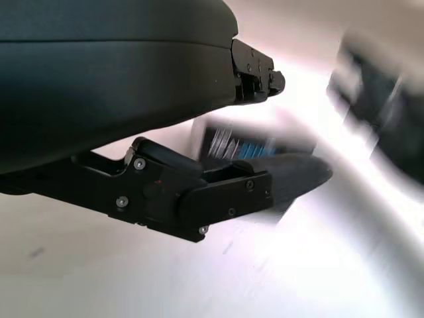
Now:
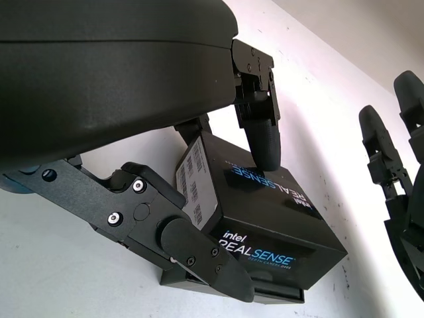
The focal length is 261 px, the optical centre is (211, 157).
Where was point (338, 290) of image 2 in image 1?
[351, 215]
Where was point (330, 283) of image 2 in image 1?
[342, 211]
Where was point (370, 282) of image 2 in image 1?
[385, 212]
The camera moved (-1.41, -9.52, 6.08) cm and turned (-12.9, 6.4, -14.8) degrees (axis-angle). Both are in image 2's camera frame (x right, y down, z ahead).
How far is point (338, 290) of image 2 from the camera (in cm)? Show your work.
Same point in image 1: (351, 215)
Lens distortion: small
With the camera's turn undone = (351, 215) rotated by (12.9, -6.4, 14.8) degrees = (301, 182)
Shift in y = 182 - 290 = -108 px
Pixels from centre = 182 - 157 = 25 px
Depth = (focal length * move down - pixels from centre * move ahead) / shift = (261 * (-9.52) - 25 * 6.08) / (-108) = (-2484.72 - 152) / (-108) = -2636.72 / (-108) = 24.4 cm
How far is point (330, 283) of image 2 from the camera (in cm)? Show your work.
Same point in image 1: (342, 211)
Lens distortion: small
With the camera's turn undone = (342, 211) rotated by (12.9, -6.4, 14.8) degrees = (295, 177)
Shift in y = 177 - 283 = -106 px
Pixels from centre = 177 - 157 = 20 px
Depth = (focal length * move down - pixels from centre * move ahead) / shift = (261 * (-9.52) - 20 * 6.08) / (-106) = (-2484.72 - 121.6) / (-106) = -2606.32 / (-106) = 24.6 cm
